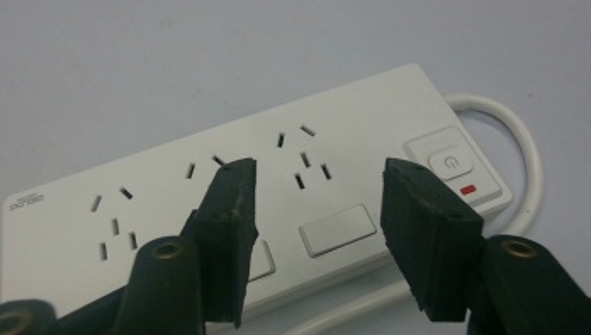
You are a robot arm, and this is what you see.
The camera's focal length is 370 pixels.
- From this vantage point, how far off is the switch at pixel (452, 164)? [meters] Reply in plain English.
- In this image, the depth of the switch at pixel (452, 164) is roughly 0.163 metres.
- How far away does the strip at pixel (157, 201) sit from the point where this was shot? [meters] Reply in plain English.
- The image puts the strip at pixel (157, 201) at a depth of 0.163 metres.
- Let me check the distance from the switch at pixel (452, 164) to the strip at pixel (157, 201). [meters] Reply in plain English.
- Going straight from the switch at pixel (452, 164) to the strip at pixel (157, 201) covers 0.131 metres.
